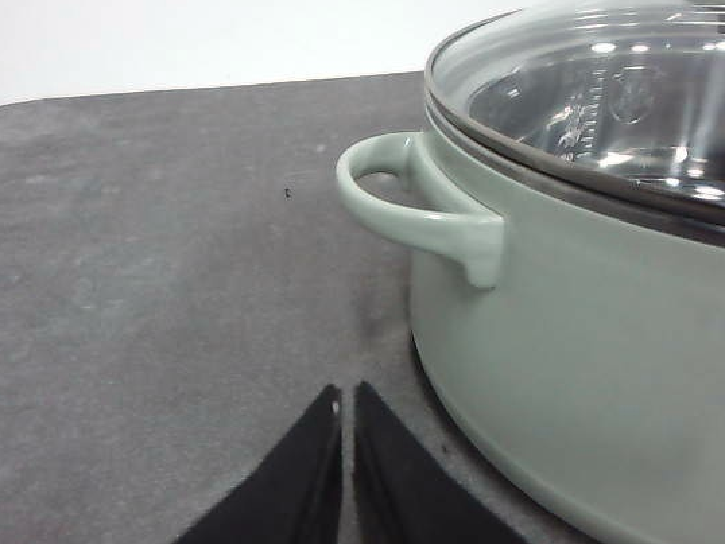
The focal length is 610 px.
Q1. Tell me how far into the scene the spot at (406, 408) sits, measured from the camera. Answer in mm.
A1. 288 millimetres

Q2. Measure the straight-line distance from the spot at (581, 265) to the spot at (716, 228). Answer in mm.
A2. 33 millimetres

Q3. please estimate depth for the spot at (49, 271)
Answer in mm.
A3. 399 millimetres

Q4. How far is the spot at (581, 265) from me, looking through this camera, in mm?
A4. 162 millimetres

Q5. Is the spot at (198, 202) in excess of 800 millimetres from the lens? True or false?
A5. False

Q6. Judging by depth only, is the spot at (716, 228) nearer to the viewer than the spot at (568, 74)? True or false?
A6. True

